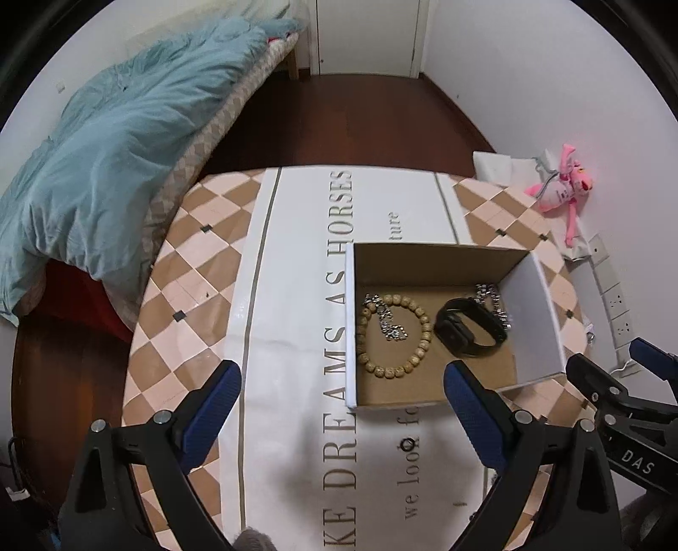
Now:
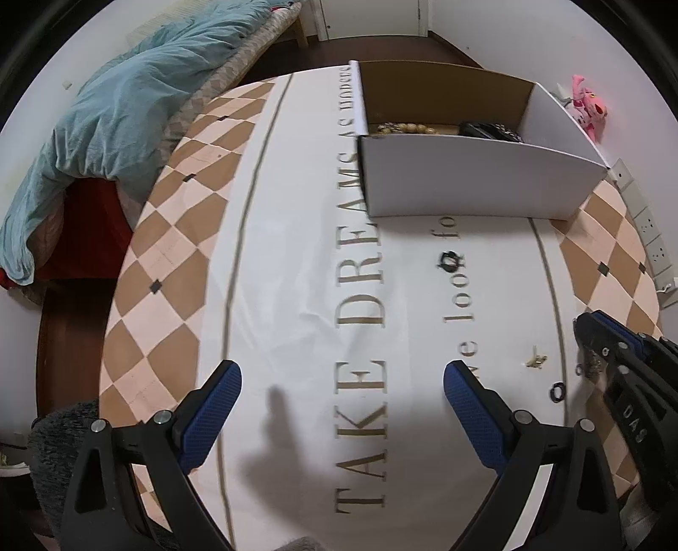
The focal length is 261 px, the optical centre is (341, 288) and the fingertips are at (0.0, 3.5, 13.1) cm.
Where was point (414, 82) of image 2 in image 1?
[407, 259]
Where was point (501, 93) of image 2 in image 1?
[488, 260]
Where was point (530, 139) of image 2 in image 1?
[507, 302]
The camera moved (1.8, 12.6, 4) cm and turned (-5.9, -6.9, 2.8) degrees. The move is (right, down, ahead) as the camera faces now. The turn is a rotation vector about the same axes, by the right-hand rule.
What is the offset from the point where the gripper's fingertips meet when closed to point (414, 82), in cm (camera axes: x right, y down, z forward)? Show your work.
Match in image 1: (407, 259)
Lens distortion: too large to triangulate
Depth by eye: about 16.3 cm
Right of the camera: about 6.2 cm
Down from the camera: about -17.5 cm
Offset = (right, down, depth) - fingertips = (6.2, -17.5, 16.3) - (0.0, 3.5, 13.1) = (6.2, -21.0, 3.2) cm
Is that point where the fingertips would close? no
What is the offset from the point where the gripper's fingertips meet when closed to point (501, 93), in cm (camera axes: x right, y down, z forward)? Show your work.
Match in image 1: (488, 260)
Lens distortion: too large to triangulate
Depth by eye: about 15.5 cm
Right of the camera: about 14.8 cm
Down from the camera: about -18.0 cm
Offset = (right, down, depth) - fingertips = (14.8, -18.0, 15.5) - (0.0, 3.5, 13.1) = (14.8, -21.5, 2.4) cm
Is that point where the fingertips would close? no
